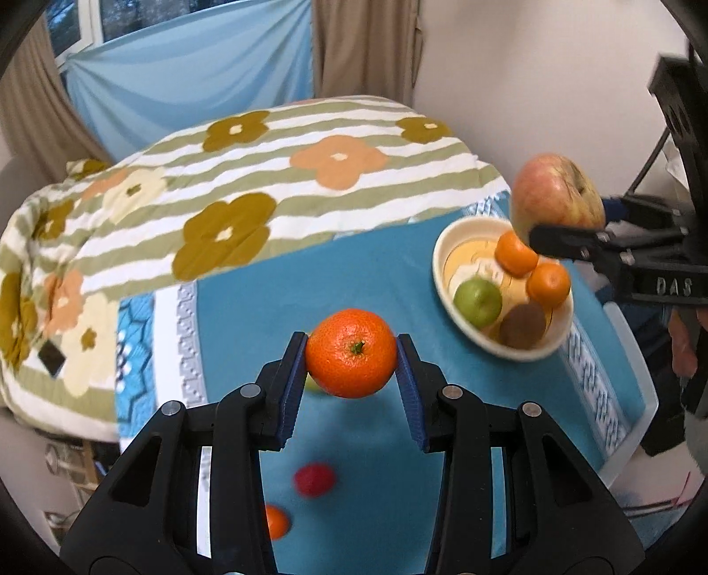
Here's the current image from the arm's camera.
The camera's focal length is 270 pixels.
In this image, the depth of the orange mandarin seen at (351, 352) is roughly 0.10 m.
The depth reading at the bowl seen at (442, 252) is 0.31 m.
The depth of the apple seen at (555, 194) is 0.12 m.
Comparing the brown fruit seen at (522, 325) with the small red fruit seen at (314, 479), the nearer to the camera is the small red fruit.
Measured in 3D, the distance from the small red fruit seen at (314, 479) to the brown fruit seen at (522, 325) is 0.24 m.
